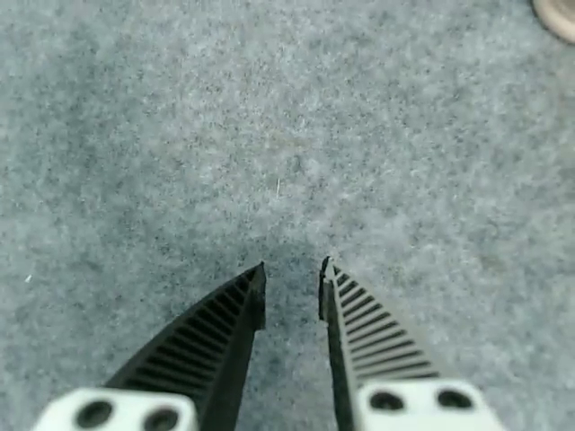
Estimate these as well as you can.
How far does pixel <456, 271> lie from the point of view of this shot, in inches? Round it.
It's about 5 inches away.
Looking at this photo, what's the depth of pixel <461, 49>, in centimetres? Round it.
Maybe 12 centimetres.
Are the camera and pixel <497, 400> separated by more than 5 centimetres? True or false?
True.
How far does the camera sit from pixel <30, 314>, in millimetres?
145 millimetres, roughly.
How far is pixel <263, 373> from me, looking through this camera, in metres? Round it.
I'd estimate 0.13 metres.
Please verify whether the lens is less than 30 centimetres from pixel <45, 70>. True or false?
True.
